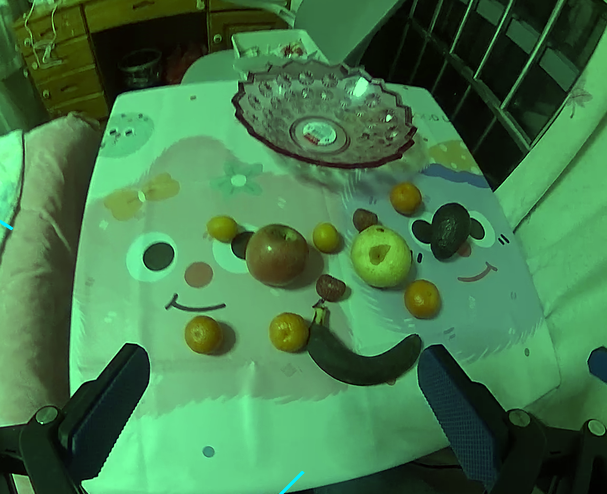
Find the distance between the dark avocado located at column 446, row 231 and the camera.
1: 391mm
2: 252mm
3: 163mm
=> 1: 391mm
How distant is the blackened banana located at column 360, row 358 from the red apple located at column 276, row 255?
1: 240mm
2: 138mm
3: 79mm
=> 2: 138mm
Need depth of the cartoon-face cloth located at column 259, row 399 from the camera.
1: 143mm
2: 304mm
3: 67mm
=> 2: 304mm
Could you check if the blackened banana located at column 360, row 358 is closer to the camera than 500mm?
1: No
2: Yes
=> 2: Yes
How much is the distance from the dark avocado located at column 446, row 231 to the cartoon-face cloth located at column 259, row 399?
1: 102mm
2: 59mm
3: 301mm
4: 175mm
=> 3: 301mm
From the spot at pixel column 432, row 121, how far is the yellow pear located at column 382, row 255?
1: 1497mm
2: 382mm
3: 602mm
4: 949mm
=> 2: 382mm
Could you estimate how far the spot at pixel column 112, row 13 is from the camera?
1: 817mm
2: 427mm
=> 1: 817mm
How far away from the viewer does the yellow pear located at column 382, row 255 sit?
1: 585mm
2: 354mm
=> 2: 354mm
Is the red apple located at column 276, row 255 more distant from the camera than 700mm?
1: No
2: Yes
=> 1: No
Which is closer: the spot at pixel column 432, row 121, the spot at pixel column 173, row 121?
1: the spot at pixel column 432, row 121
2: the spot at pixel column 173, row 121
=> 2: the spot at pixel column 173, row 121
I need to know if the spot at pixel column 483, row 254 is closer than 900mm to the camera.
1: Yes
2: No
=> 1: Yes
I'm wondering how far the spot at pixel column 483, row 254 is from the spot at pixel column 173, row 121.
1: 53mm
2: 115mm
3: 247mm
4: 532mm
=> 4: 532mm
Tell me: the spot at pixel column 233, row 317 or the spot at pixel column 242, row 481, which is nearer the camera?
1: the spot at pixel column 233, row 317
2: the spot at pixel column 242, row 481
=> 2: the spot at pixel column 242, row 481
